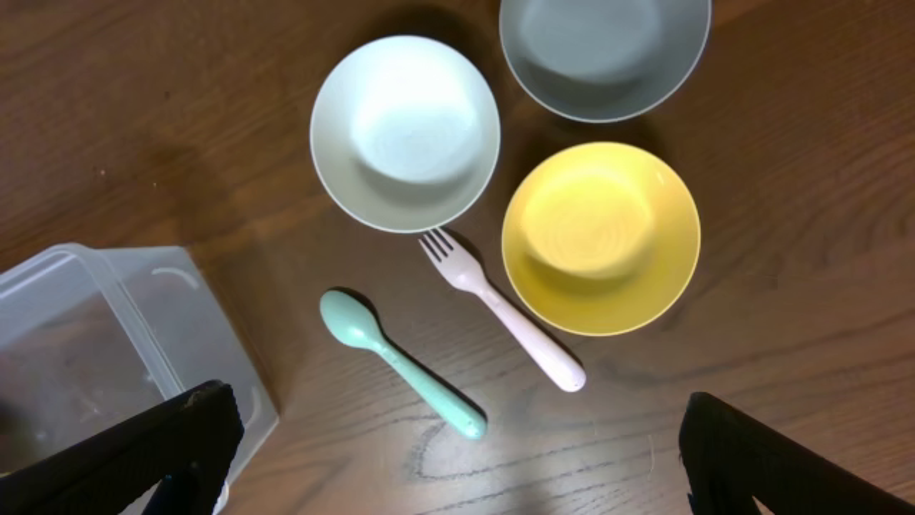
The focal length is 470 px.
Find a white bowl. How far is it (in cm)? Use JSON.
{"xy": [405, 115], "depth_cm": 32.9}
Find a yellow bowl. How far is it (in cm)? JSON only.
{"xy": [602, 216], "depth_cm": 32.3}
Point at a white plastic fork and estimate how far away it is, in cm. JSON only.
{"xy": [455, 263], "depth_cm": 33.3}
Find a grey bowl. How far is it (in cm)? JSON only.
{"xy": [602, 55], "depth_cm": 31.0}
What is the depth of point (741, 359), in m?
0.327
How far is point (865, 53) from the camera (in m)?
0.295
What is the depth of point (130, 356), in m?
0.375
